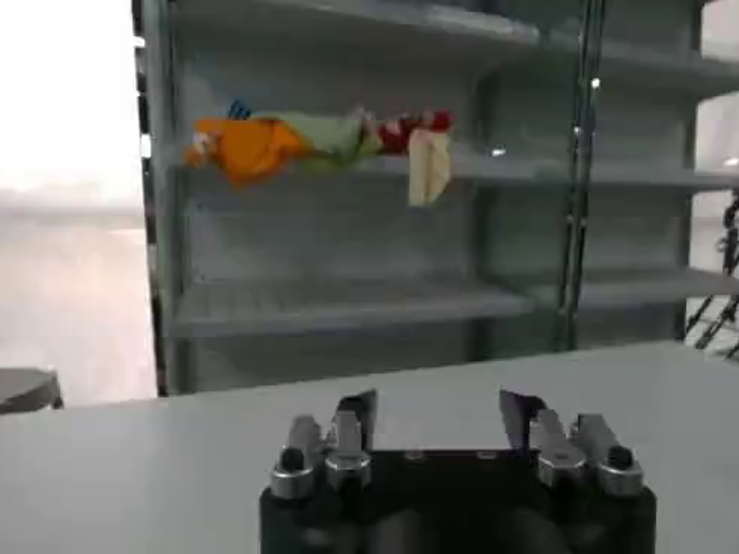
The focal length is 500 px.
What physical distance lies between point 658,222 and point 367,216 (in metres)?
1.19

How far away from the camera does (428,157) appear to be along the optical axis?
1.18m

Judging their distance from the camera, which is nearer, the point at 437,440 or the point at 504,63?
the point at 437,440

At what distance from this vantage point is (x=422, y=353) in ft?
5.38

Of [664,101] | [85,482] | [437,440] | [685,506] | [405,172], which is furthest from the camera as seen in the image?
[664,101]

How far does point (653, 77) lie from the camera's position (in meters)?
1.56

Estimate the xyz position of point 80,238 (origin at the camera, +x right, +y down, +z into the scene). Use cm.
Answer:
(-84.9, -11.3, 153.7)

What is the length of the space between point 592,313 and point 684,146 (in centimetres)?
83.6

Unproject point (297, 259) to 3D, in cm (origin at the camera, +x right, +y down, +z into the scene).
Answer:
(-21.1, -5.1, 150.8)

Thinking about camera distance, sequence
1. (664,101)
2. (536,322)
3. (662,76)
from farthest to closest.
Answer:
1. (664,101)
2. (662,76)
3. (536,322)

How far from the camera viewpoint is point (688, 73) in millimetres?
1470

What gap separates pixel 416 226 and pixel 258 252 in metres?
0.49

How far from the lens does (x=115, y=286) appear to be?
1582mm

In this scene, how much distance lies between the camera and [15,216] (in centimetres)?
150.2

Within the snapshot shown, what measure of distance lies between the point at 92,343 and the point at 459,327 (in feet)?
3.80

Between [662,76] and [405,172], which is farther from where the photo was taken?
[662,76]

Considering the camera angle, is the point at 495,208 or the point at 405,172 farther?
the point at 495,208

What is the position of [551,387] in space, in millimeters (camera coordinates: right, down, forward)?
(228, 139, 602)

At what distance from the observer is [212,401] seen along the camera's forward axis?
0.57 metres

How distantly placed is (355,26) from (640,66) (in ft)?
2.95

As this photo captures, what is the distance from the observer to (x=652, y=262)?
1.89m

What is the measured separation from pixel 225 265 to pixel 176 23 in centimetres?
62.2

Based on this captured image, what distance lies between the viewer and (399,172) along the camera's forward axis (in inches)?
46.29
